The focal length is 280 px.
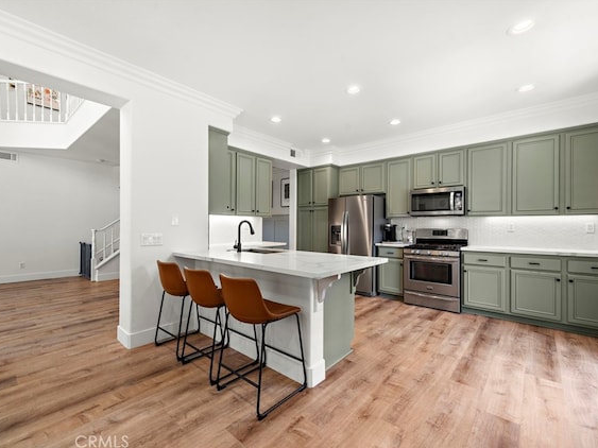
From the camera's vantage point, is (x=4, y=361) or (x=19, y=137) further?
(x=19, y=137)

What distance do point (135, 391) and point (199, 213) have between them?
1.88m

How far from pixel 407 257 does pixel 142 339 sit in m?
3.69

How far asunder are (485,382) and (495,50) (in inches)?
109

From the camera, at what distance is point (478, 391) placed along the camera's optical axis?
2.13 meters

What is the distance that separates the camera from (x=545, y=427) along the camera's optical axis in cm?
175

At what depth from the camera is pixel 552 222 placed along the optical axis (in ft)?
12.4

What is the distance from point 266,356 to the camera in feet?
8.12

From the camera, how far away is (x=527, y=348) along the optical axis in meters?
2.86

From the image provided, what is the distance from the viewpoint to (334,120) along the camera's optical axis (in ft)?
13.6

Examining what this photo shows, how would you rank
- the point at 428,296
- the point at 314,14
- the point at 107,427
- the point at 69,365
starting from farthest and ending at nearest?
1. the point at 428,296
2. the point at 69,365
3. the point at 314,14
4. the point at 107,427

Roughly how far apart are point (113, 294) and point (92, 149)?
2881 mm

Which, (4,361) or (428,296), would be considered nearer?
(4,361)

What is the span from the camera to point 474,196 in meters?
4.17

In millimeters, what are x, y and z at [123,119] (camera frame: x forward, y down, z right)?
(2935, -1083, -1813)

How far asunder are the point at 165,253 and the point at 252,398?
183 centimetres

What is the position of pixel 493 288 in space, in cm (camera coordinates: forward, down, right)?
(376, 85, 257)

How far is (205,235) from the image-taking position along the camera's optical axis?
3.47 meters

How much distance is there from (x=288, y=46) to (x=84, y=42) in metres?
1.74

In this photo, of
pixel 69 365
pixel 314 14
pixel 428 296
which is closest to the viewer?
pixel 314 14

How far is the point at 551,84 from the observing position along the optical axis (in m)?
3.08

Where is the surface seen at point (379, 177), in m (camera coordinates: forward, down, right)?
(5.14, -0.84, 1.46)

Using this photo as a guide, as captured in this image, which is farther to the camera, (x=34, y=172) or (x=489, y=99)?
(x=34, y=172)
